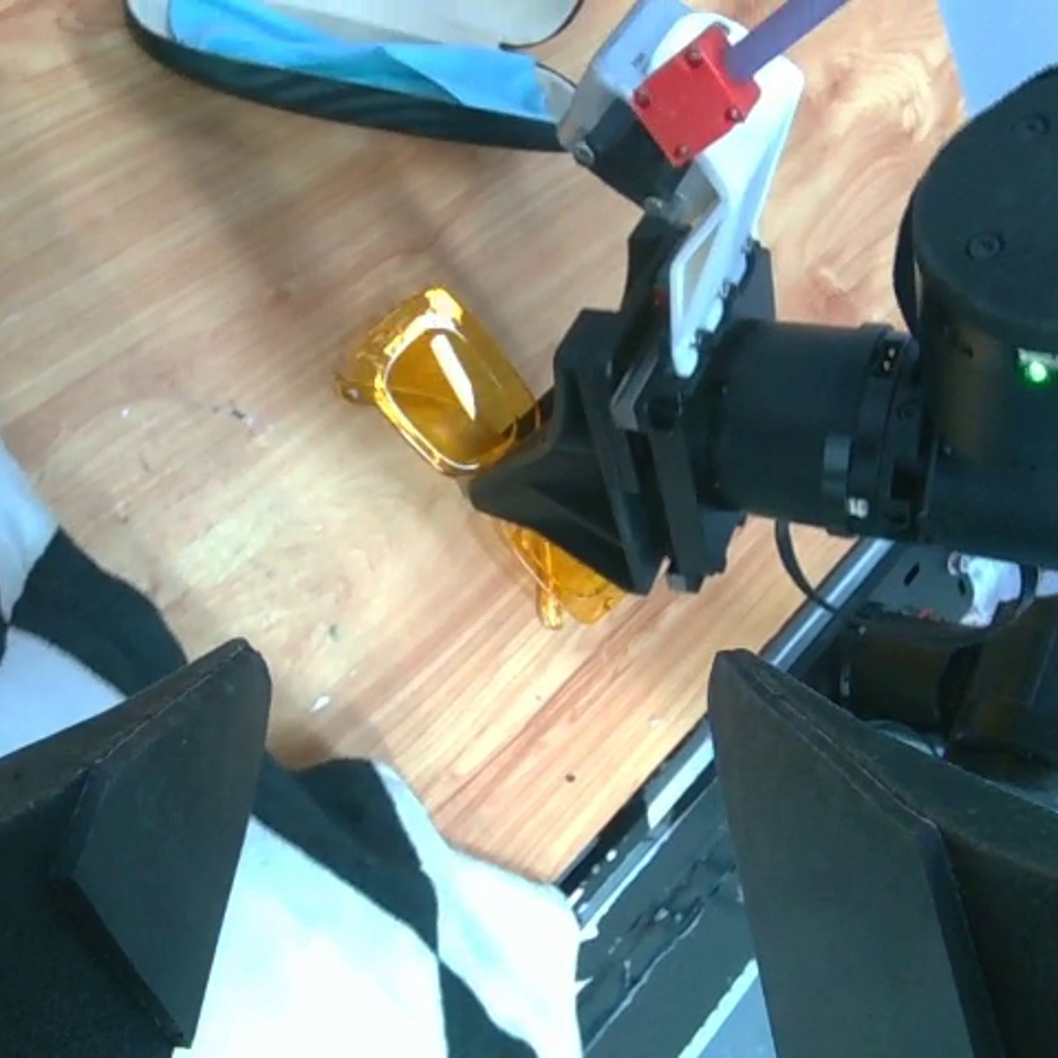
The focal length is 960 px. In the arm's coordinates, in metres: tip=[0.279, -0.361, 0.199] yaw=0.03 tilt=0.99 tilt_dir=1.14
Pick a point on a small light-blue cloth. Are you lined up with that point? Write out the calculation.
Small light-blue cloth: at (481, 78)
Going straight down, the gripper lands at: (169, 577)
Error right in the picture: about 0.091 m
Error up in the picture: about 0.167 m
Picture right, in the arm's axes = (cos(yaw), sin(yaw)) = (cos(0.03), sin(0.03)) = (1.000, 0.030)
Picture up, in the arm's axes = (-sin(yaw), cos(yaw)) = (-0.030, 1.000)
Move = error right * picture right + error up * picture up = 0.091 * (1.000, 0.030) + 0.167 * (-0.030, 1.000) = (0.086, 0.170) m
Target = tip + move = (0.279, -0.361) + (0.086, 0.170) = (0.365, -0.191) m
Length of the move = sqrt(0.086^2 + 0.170^2) = 0.191 m
Lined up (within 0.02 m)? 0.191 >= 0.02, so no
